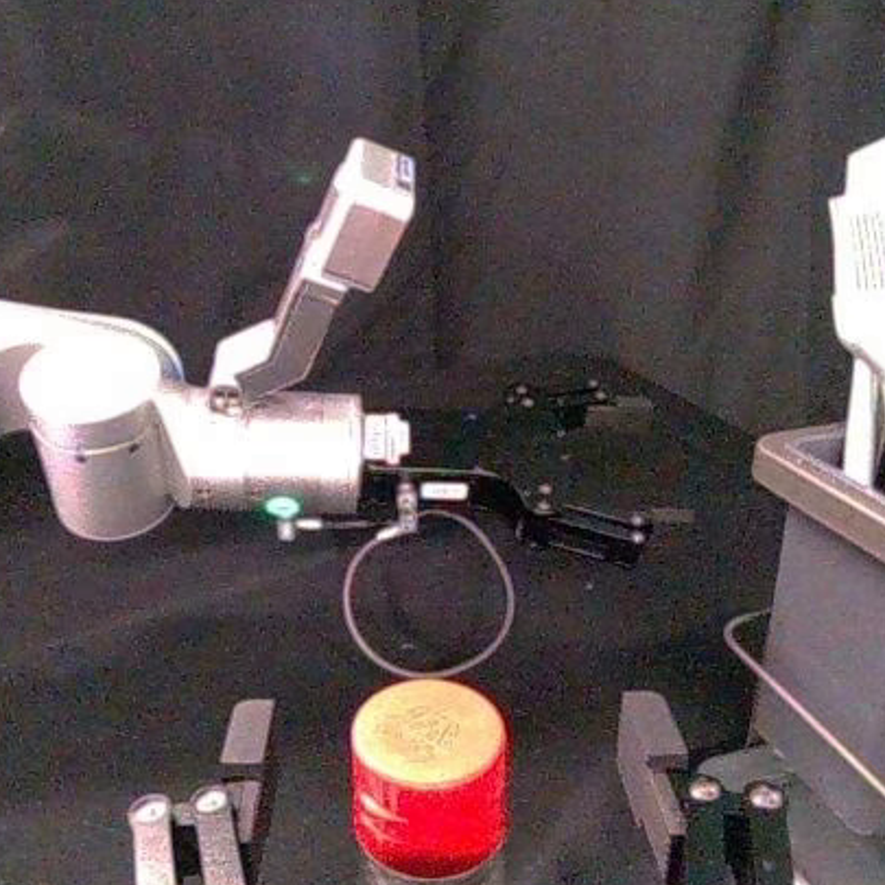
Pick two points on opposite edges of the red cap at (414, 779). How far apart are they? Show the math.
Physical size ≈ 2.8 cm
Edge pixels: (352, 779), (505, 779)
Size in pixels = 505 - 352 = 153 px
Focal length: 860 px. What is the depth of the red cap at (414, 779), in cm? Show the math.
Distance = focal length · physical size / size in pixels = 860 · 2.8 / 153 = 15.7 cm
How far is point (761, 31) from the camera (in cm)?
77.7
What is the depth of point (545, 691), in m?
0.418
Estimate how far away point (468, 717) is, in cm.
16.4
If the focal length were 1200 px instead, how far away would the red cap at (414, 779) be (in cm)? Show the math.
Distance = focal length · physical size / size in pixels = 1200 · 2.8 / 153 = 22.0 cm
